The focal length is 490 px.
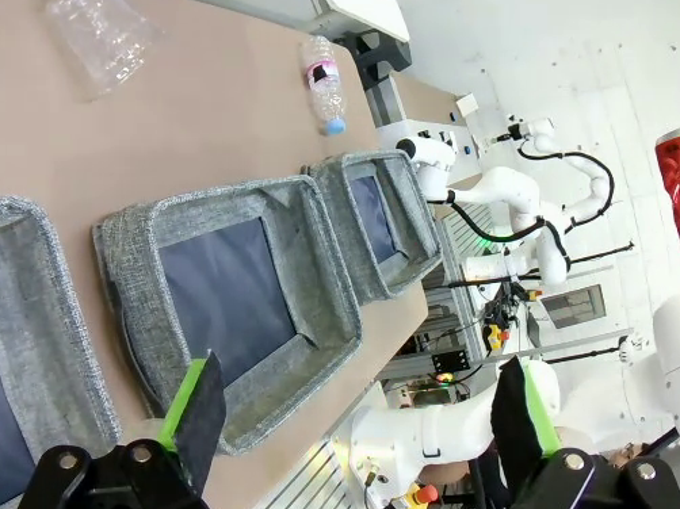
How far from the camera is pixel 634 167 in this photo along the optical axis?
3.019 metres

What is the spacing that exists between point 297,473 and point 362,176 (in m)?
0.533

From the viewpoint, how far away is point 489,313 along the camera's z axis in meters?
2.107

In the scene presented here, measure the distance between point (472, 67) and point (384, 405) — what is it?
2.966 metres

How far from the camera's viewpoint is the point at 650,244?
307.1 centimetres

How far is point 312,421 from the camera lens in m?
0.606

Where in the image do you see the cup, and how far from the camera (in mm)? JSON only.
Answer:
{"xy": [102, 31], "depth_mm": 432}

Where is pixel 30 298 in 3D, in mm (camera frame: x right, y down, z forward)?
(-217, 31, 297)

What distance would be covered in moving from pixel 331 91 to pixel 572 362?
10.549 ft

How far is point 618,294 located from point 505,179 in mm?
2366

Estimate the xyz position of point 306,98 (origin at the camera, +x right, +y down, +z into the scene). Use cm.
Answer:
(-5.4, -25.7, 78.0)

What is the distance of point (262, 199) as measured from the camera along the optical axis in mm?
591

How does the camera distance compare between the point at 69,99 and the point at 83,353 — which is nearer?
the point at 83,353

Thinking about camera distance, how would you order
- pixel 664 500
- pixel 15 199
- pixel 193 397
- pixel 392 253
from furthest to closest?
1. pixel 392 253
2. pixel 15 199
3. pixel 193 397
4. pixel 664 500

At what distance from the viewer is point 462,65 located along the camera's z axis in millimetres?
3336

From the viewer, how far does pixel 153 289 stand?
0.353m

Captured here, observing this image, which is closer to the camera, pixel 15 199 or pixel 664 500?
pixel 664 500

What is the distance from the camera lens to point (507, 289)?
2.202 meters
